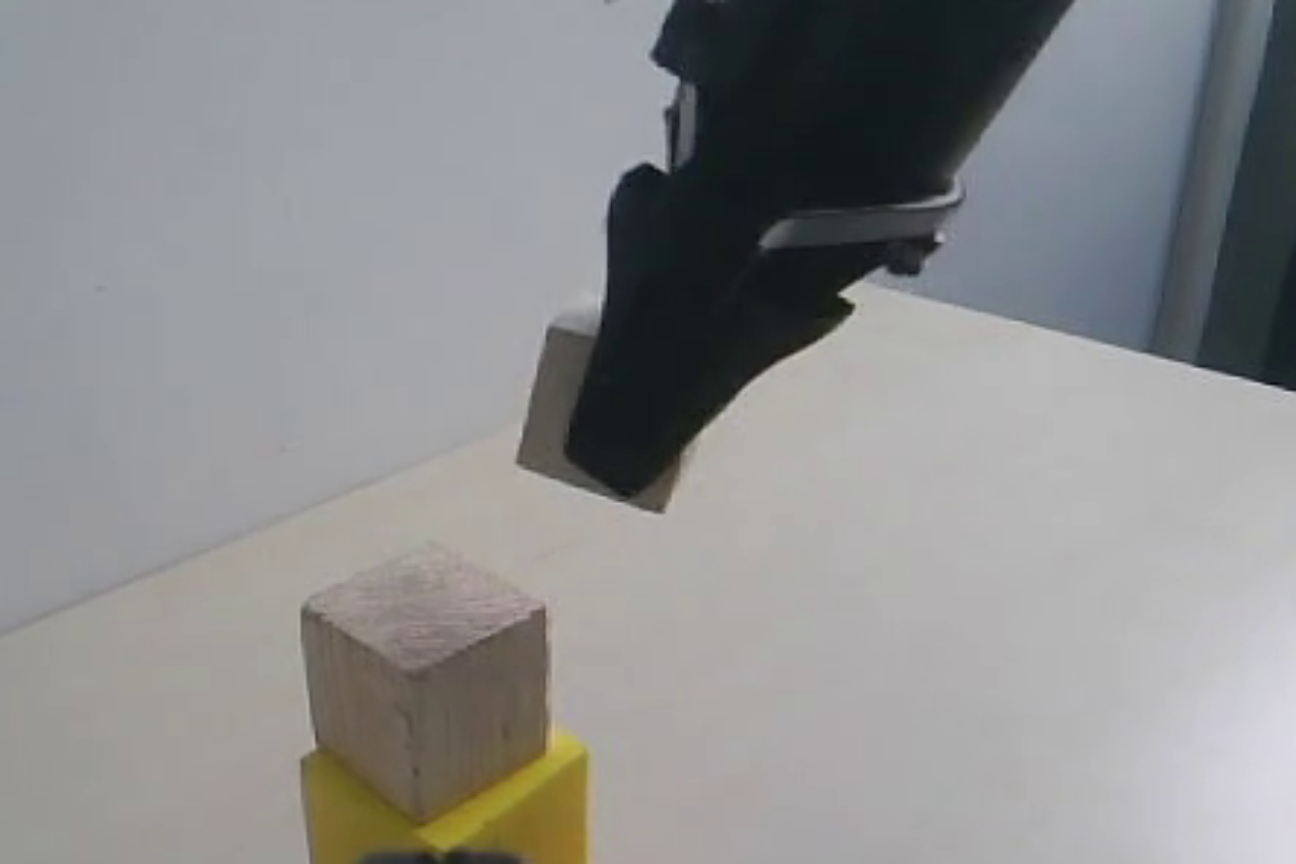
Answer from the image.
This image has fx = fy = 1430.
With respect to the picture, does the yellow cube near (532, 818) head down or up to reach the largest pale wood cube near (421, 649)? up
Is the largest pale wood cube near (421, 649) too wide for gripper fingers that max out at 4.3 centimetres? yes
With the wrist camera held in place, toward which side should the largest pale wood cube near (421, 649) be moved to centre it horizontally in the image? right
